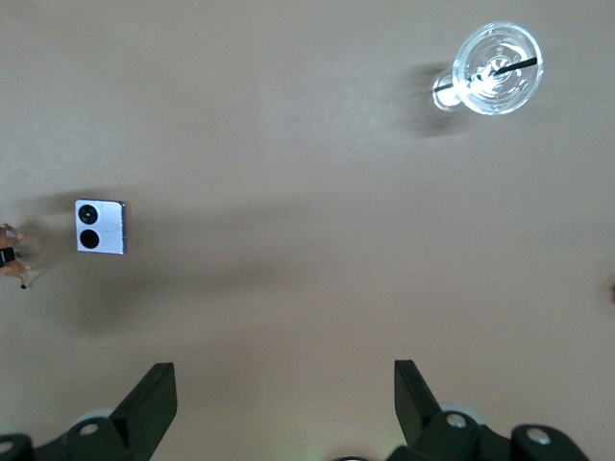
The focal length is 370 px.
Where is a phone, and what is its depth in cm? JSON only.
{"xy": [100, 226], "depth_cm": 58.2}
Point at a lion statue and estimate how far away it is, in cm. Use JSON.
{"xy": [12, 258], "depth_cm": 59.1}
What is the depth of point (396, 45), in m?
0.532
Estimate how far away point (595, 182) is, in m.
0.563
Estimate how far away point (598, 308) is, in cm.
60.5
